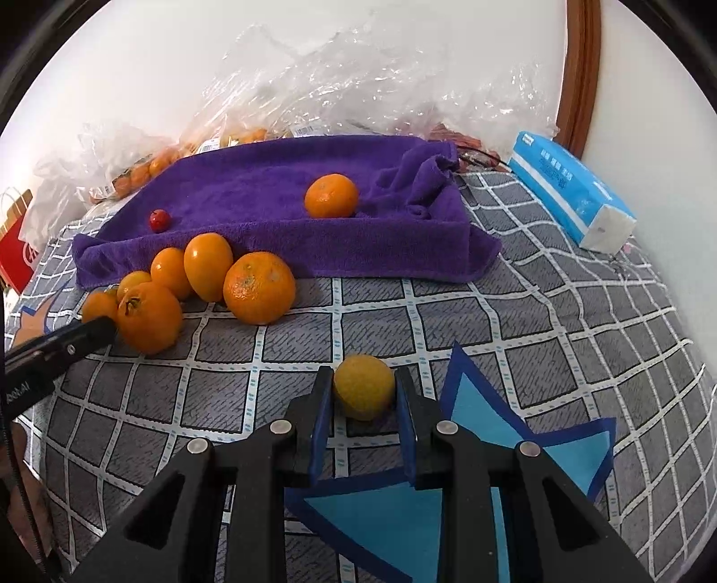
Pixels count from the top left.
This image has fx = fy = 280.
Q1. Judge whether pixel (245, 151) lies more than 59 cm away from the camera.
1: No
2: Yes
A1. 1

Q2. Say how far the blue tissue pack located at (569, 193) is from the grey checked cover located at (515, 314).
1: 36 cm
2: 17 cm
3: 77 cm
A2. 2

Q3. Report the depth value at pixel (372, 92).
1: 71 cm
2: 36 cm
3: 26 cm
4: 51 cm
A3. 3

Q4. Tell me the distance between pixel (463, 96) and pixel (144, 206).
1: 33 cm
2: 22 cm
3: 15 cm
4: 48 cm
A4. 4

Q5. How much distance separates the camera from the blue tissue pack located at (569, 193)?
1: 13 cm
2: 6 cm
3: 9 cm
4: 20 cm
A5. 4

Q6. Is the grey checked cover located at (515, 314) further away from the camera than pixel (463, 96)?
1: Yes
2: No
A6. 2

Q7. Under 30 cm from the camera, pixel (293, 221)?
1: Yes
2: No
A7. 1

